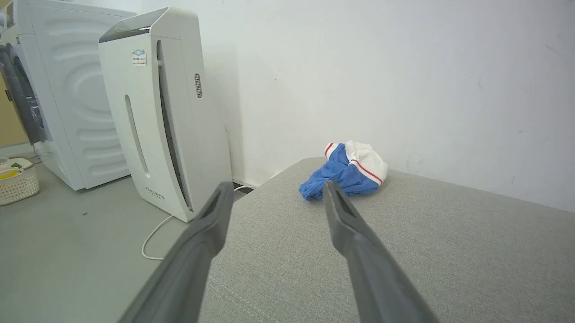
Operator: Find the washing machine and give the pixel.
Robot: (58, 99)
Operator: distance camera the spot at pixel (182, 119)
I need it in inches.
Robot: 31.3
